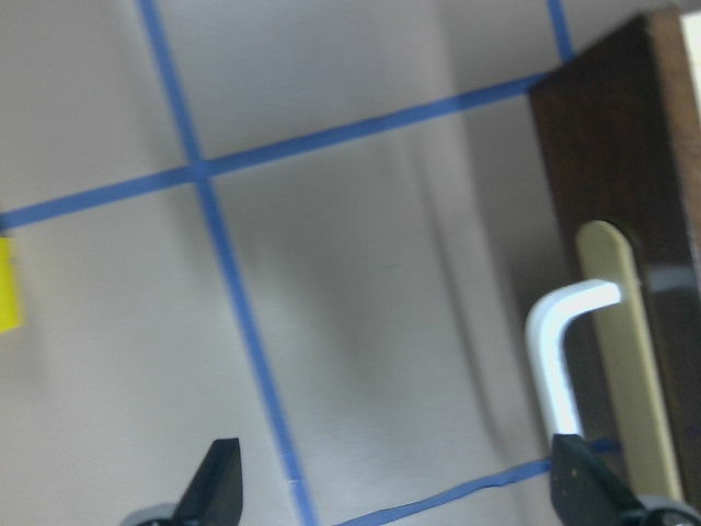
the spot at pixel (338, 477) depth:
12.8 inches
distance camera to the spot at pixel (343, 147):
12.2 inches
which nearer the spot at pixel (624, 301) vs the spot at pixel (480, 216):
the spot at pixel (624, 301)
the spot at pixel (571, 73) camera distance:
8.1 inches
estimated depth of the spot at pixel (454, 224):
12.7 inches
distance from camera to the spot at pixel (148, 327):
12.0 inches
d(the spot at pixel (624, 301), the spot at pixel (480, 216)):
5.2 inches
